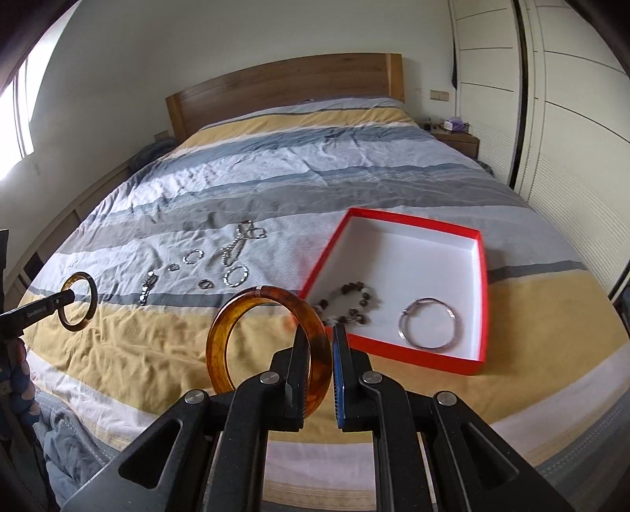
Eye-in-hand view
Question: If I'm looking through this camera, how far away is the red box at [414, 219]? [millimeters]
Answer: 336 mm

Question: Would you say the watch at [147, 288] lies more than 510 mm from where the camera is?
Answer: no

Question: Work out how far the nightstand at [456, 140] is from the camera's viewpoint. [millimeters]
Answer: 1328 mm

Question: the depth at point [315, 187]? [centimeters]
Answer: 54.0 cm

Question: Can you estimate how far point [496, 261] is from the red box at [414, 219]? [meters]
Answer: 0.148 m

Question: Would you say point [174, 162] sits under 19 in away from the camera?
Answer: no

